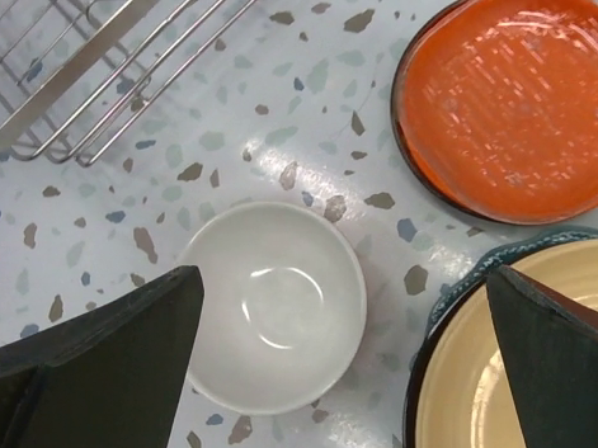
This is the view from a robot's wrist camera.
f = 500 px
[request] Poking the cream plate near 489,414 so it moves toward the image's vertical centre line: right or left side?
[reply] Right
[request] Which direction, left or right, would you tug the orange plate near 527,97 to get it farther from the middle of the image?
[reply] Right
